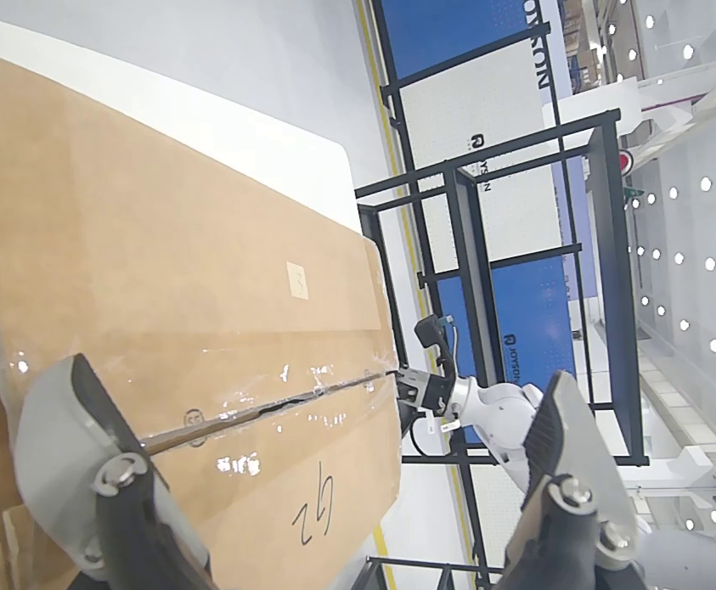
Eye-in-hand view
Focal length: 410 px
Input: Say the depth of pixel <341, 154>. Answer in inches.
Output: 30.8 inches
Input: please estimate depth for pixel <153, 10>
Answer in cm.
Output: 129.5 centimeters
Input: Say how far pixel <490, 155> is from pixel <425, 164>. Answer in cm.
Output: 226.7 centimeters
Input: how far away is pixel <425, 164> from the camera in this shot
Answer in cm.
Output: 314.8 centimeters
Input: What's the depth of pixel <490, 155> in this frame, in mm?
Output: 979 millimeters
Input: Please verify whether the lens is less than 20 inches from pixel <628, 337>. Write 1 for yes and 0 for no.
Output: 0
